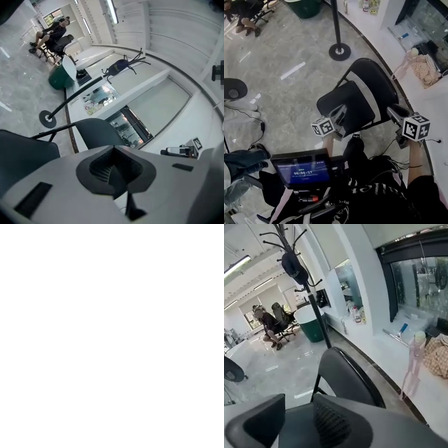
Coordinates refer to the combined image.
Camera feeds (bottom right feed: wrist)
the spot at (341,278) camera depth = 179.0cm
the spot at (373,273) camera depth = 80.5cm
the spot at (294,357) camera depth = 184.3cm
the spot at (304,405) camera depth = 55.7cm
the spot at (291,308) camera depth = 424.6cm
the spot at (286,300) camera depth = 402.6cm
